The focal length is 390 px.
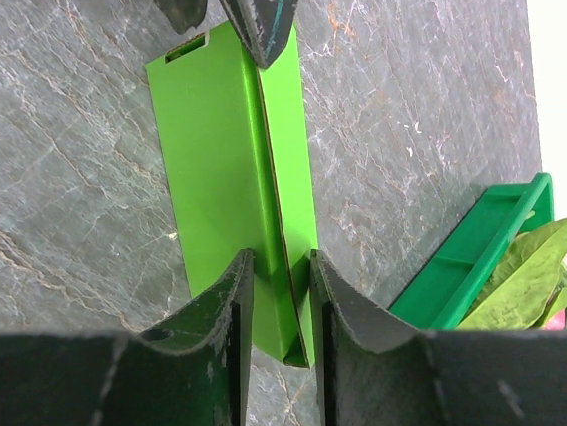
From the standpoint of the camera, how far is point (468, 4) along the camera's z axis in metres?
0.401

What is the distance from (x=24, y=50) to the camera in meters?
0.153

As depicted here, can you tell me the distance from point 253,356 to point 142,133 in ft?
0.479

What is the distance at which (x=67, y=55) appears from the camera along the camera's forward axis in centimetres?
16.3

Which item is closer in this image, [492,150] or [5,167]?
[5,167]

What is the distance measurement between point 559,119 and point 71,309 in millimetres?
684

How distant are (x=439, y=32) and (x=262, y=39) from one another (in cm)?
32.4

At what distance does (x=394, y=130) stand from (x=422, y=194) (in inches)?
2.92

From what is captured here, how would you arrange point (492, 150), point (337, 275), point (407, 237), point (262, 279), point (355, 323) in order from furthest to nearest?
point (492, 150) > point (407, 237) > point (262, 279) > point (337, 275) > point (355, 323)

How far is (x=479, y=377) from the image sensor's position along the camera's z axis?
0.103 ft

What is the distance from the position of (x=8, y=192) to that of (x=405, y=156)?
0.288m

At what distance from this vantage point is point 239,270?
121 mm

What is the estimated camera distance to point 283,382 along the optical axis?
26.0 centimetres

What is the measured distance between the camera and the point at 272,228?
13.9 centimetres

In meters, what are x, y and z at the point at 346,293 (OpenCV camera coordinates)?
(0.016, 0.021, 0.100)

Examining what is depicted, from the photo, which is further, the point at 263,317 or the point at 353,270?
the point at 353,270

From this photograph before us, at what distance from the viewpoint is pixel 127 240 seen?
18.5 centimetres

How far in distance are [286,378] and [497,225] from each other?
253mm

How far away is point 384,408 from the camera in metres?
0.053

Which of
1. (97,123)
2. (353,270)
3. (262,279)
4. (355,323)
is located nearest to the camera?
(355,323)

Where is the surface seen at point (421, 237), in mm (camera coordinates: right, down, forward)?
(131, 23, 369)

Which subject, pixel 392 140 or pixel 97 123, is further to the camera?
pixel 392 140

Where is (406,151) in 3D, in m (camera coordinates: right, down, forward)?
(0.108, -0.054, 0.341)
